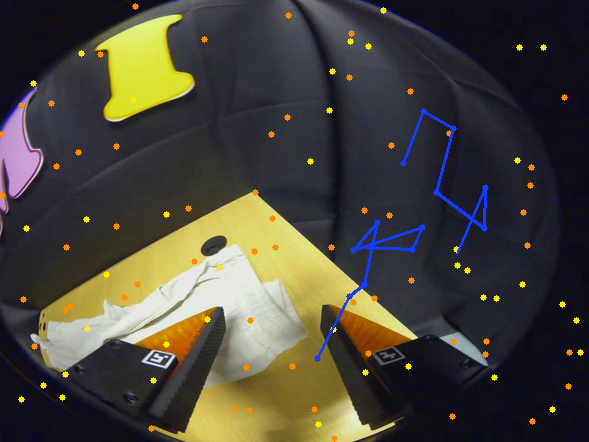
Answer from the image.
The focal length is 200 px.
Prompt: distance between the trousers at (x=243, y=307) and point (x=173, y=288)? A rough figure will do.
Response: 0.12 m.

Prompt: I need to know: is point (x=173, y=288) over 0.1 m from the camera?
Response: Yes.

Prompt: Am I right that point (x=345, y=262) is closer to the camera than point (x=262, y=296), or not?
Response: No.

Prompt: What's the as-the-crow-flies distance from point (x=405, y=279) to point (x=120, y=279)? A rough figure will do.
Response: 0.78 m.

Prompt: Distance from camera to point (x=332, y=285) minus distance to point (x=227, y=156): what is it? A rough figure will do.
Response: -0.15 m.

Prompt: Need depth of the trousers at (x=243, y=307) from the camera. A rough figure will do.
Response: 0.20 m.

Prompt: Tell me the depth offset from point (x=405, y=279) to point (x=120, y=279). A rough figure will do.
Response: -0.24 m.

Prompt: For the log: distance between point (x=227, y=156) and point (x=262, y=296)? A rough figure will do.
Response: 0.32 m.

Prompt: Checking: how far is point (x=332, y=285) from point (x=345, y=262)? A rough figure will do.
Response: 0.38 m.

